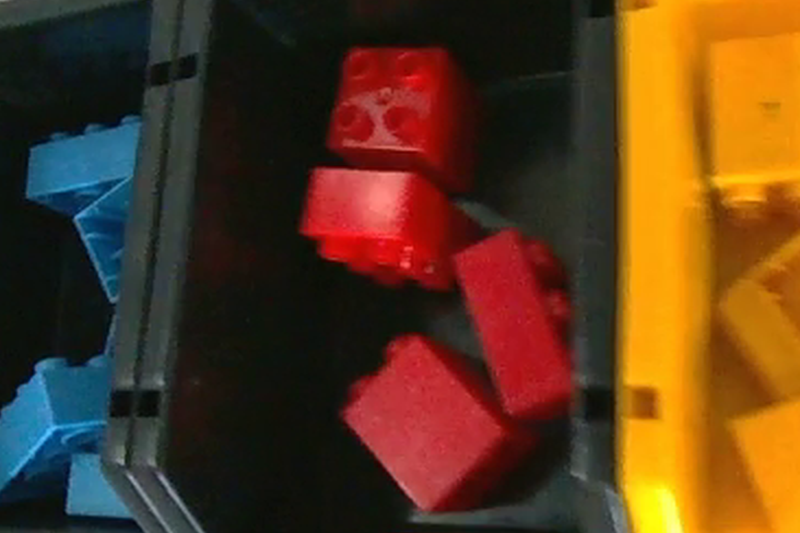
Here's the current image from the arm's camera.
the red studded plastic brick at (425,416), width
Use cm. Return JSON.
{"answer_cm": 4.4}
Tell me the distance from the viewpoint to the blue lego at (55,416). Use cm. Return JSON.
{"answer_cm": 25.0}
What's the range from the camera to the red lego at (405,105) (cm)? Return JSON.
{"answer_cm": 24.3}
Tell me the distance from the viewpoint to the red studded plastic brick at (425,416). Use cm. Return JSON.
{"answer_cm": 23.2}
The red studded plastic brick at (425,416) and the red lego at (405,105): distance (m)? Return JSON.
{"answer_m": 0.087}
